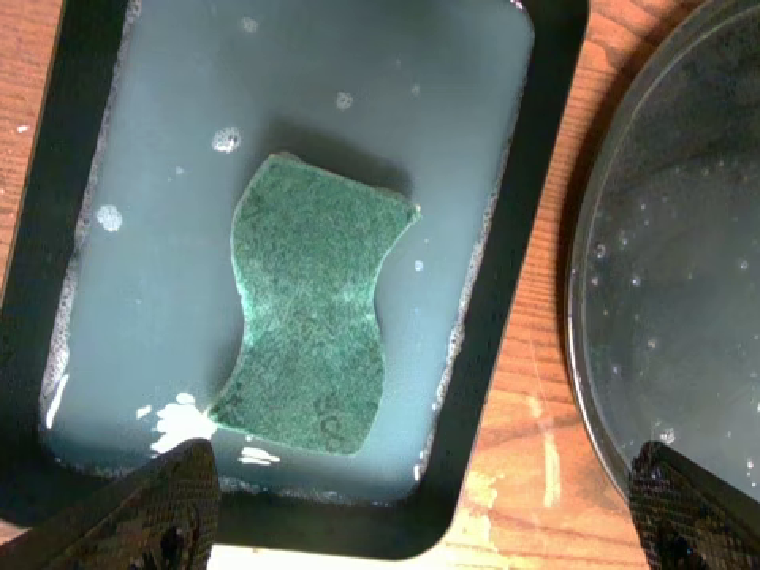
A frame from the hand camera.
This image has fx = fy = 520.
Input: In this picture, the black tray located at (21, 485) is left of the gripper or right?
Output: Left, that's it.
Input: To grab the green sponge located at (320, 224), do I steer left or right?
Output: Easy: left.
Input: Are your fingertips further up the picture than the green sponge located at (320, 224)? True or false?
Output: False.
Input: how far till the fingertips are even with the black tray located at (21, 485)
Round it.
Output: 8 cm in the pointing direction.
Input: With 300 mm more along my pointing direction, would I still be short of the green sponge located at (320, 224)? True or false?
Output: false
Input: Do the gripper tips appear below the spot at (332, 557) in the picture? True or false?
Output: False.
